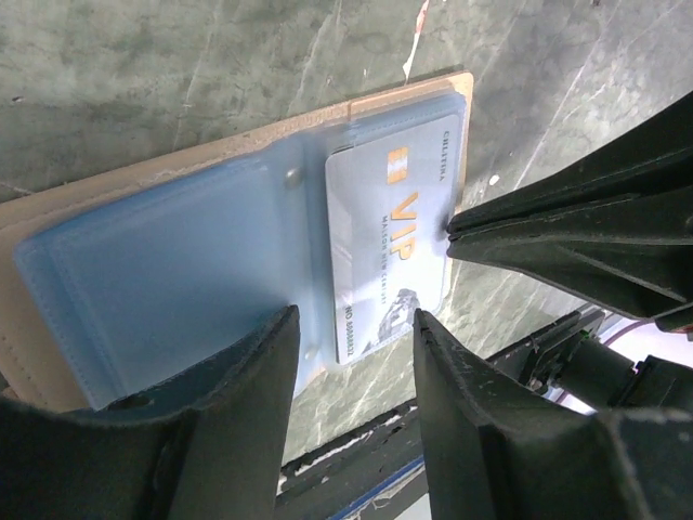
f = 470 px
nearer item, pixel (319, 196) vs pixel (74, 74): pixel (74, 74)
pixel (279, 443) vs pixel (331, 191) nearer: pixel (279, 443)
pixel (74, 74) distance from pixel (620, 275): 16 cm
pixel (34, 378) vs pixel (620, 275) closest: pixel (34, 378)
pixel (448, 120) z distance from camera: 15 cm
d(pixel (319, 196), pixel (34, 378)): 8 cm
